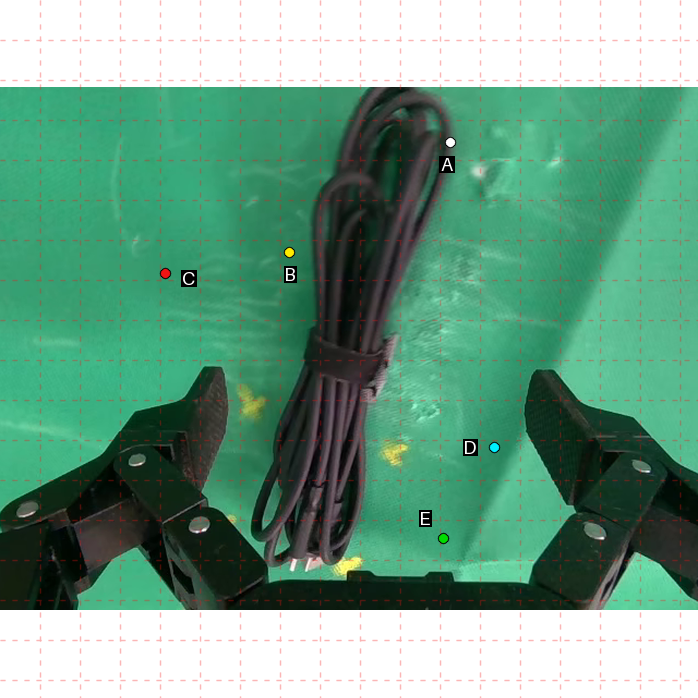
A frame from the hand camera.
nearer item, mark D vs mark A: mark A
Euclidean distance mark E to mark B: 14.2 cm
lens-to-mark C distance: 18.8 cm
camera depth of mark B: 18.2 cm
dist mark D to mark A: 12.1 cm
